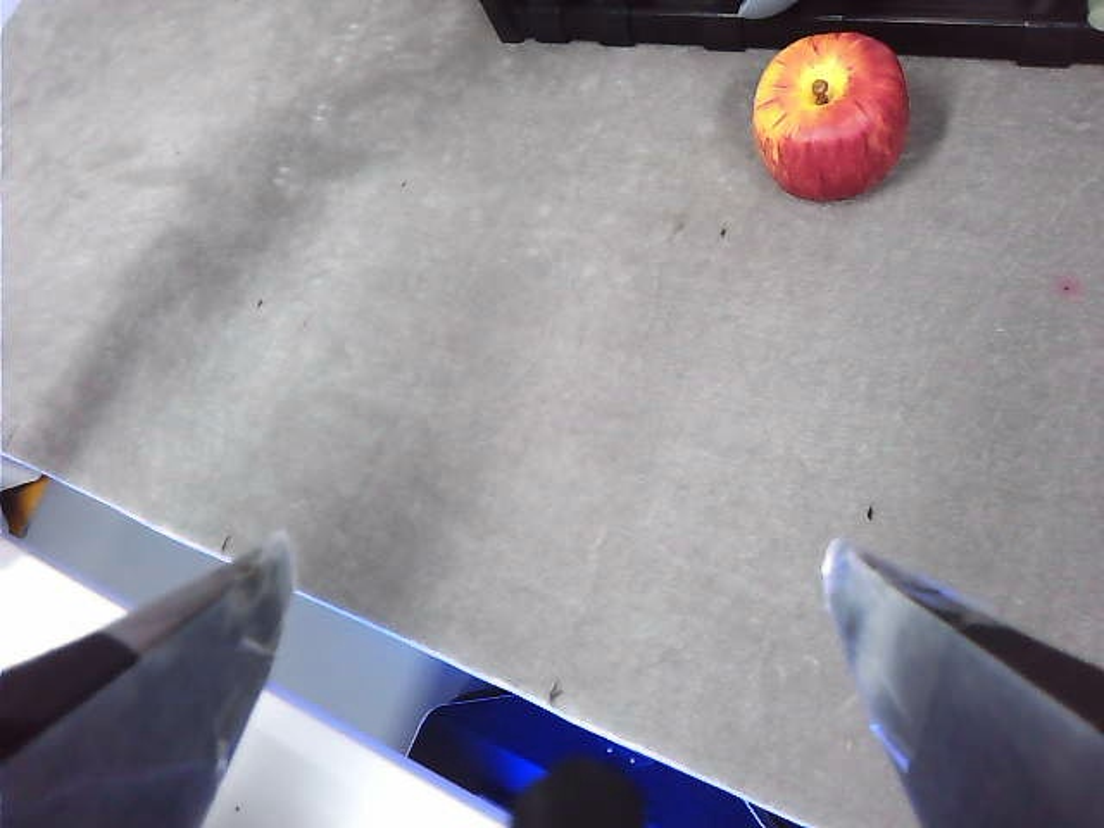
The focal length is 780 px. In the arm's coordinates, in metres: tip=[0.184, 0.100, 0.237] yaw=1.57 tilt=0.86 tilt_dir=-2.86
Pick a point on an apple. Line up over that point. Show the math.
Apple: at (830, 119)
Spot straight below the gripper: (724, 693)
Error right in the image ≈ 0.072 m
Error up in the image ≈ 0.231 m
Image right, in the arm's axes = (cos(yaw), sin(yaw)) = (cos(1.57), sin(1.57)) = (0.001, 1.000)
Image up, in the arm's axes = (-sin(yaw), cos(yaw)) = (-1.000, 0.001)
Move = error right * image right + error up * image up = 0.072 * (0.001, 1.000) + 0.231 * (-1.000, 0.001) = (-0.231, 0.072) m
New position = tip + move = (0.184, 0.100) + (-0.231, 0.072) = (-0.047, 0.172) m
Length of the move = sqrt((-0.231)^2 + 0.072^2) = 0.242 m
Lined up before moving (within 0.02 m)? 0.242 >= 0.02, so no
